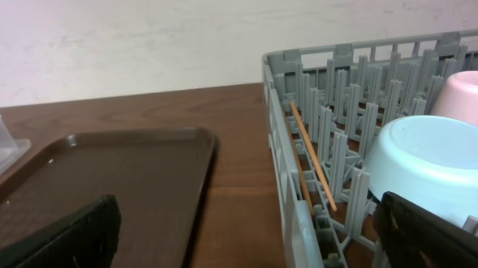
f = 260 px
sideways move to the chopstick at pixel (293,106)	9 centimeters right
sideways move to the pink cup at pixel (470,102)	24 centimeters right
sideways move to the brown tray at pixel (145,166)	15 centimeters left
forward distance from the jaw tips along the approach axis to the chopstick at pixel (293,106)	36 centimeters
the pink cup at pixel (470,102) offset from fingertips along pointing direction	19 centimeters
the brown tray at pixel (145,166) approach depth from the fingertips	26 centimeters
